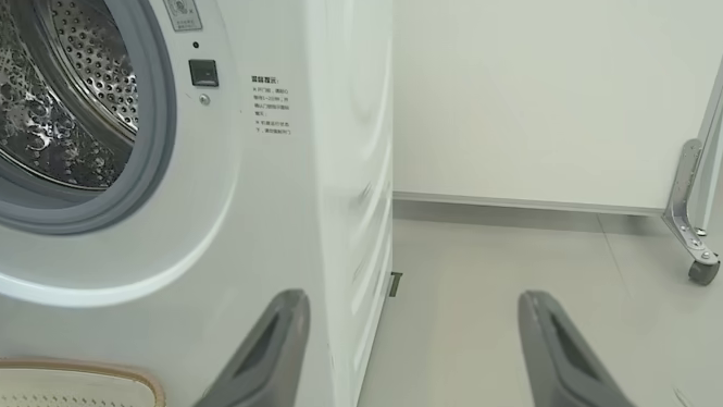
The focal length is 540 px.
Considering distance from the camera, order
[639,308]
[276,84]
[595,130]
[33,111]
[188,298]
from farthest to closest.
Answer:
[595,130] > [639,308] > [33,111] > [188,298] > [276,84]

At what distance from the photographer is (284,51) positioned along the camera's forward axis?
43.7cm

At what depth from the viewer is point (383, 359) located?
0.841 m

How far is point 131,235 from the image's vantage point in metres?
0.559

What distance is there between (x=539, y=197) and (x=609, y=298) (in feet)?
0.931

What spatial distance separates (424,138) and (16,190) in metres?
0.764

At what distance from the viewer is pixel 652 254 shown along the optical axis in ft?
3.674

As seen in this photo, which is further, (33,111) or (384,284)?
(384,284)

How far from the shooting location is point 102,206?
548 millimetres

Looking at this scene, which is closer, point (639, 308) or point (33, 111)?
point (33, 111)

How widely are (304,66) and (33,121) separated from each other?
1.577 feet

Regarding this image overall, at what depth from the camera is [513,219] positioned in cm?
129.0

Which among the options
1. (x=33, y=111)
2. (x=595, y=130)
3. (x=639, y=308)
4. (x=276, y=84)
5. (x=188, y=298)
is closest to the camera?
(x=276, y=84)

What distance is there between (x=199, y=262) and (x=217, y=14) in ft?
0.727

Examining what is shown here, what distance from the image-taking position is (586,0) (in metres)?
1.001

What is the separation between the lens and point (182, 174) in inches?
20.43

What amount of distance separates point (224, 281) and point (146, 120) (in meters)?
0.160

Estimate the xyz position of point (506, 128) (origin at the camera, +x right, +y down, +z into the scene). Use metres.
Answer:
(0.293, -0.151, 1.123)

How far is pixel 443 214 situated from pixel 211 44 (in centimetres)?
92.6

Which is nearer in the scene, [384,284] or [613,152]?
[384,284]

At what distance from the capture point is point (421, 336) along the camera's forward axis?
2.929 ft

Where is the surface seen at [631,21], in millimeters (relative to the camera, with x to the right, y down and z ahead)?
(482, -325, 1001)

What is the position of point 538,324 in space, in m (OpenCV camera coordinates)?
(0.035, 0.024, 0.104)
